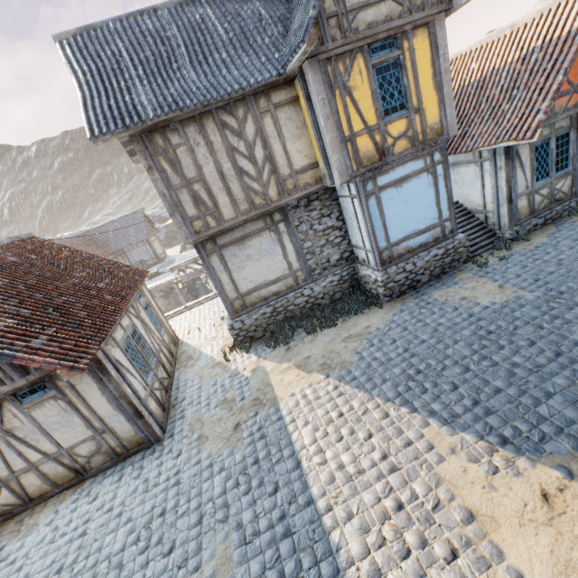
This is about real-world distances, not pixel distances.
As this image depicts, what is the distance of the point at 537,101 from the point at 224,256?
9829 millimetres

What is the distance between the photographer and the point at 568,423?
179 inches

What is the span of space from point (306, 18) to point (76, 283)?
9.09 metres

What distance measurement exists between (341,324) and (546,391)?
199 inches

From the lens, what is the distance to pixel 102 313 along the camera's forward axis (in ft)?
25.0

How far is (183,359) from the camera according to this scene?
1083 cm

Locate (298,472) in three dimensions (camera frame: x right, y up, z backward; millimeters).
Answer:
(177, -3431, -5395)

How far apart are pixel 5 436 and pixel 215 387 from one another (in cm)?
462

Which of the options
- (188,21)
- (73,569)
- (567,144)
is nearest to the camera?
(73,569)

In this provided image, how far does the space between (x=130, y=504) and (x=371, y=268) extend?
8790mm

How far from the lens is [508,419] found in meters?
4.92

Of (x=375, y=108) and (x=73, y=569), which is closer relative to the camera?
(x=73, y=569)

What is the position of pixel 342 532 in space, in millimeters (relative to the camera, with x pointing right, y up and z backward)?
(806, -3652, -4336)

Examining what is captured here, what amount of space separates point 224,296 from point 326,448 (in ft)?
18.7

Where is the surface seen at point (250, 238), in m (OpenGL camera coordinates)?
(-1.24, 1.62, -9.33)

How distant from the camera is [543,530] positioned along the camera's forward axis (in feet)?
11.9

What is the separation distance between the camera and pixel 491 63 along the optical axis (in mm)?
9523

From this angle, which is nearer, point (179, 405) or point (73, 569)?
point (73, 569)

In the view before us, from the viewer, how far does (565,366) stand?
539cm

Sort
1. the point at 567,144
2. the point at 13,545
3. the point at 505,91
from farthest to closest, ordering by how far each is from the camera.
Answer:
the point at 567,144, the point at 505,91, the point at 13,545

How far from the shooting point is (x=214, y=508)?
537cm

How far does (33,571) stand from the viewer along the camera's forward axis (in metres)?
5.52

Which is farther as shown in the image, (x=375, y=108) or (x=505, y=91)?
(x=505, y=91)
